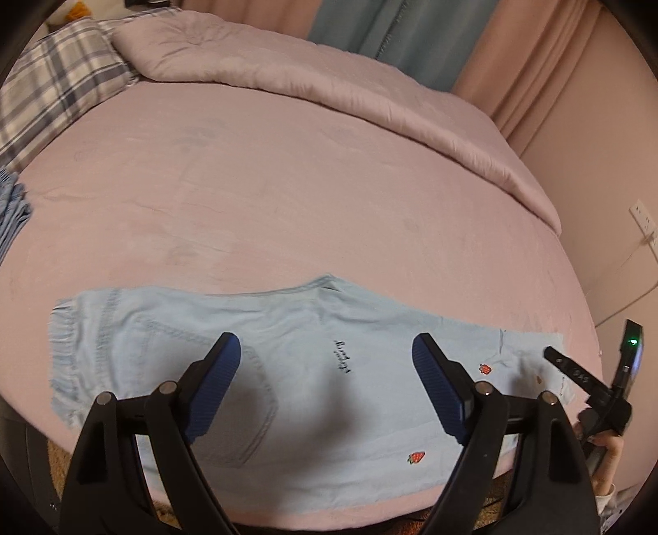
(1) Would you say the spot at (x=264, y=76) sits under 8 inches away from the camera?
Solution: No.
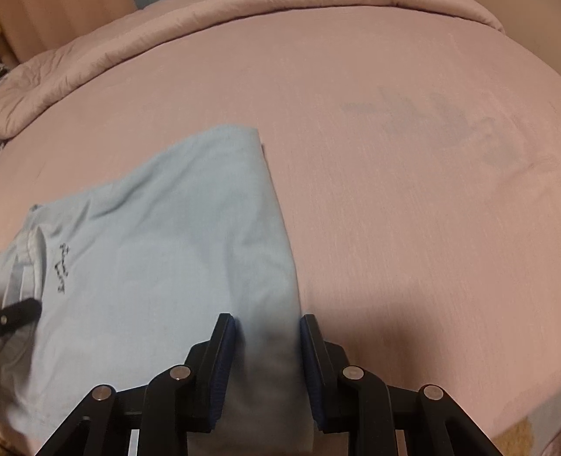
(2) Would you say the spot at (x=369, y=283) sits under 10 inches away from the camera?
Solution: Yes.
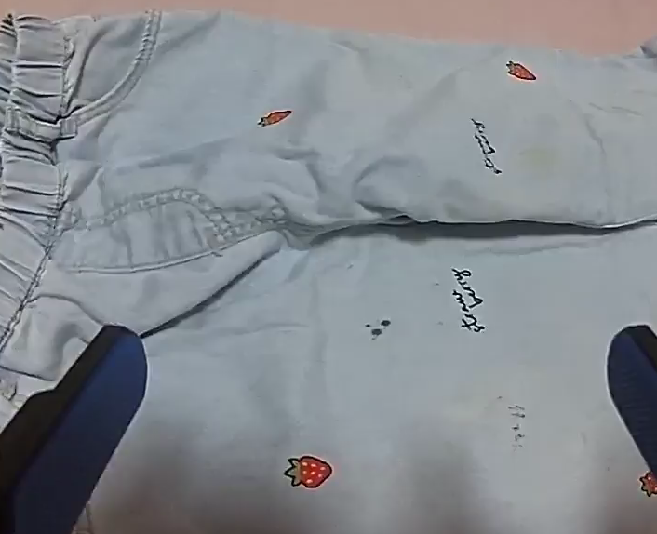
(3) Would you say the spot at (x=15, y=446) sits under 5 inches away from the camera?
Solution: Yes.
